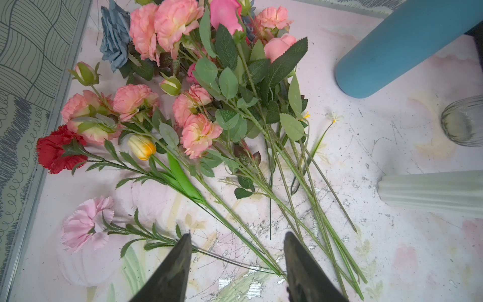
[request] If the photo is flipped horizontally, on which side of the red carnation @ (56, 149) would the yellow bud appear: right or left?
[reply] Left
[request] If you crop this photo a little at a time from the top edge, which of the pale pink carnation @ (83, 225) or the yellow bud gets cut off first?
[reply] The yellow bud
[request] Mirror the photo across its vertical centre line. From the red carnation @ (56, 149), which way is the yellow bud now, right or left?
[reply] Left
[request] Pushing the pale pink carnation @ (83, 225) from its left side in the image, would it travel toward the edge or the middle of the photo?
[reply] The middle
